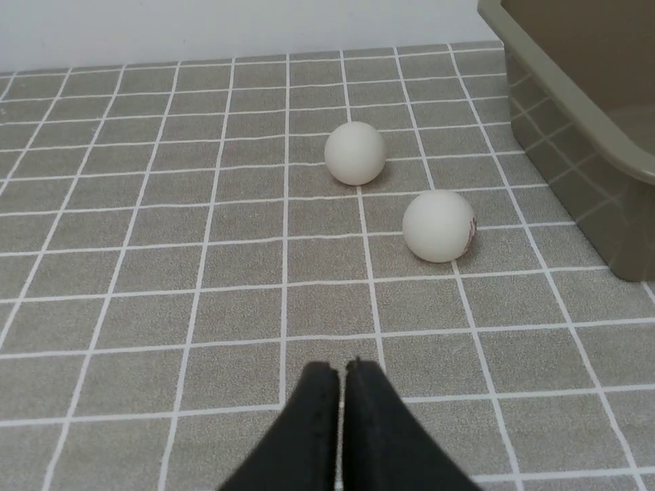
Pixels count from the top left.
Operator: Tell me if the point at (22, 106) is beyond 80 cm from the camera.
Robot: no
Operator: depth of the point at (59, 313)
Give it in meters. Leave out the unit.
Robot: 0.326
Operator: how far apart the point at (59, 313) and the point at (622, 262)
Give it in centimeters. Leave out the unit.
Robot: 29.5
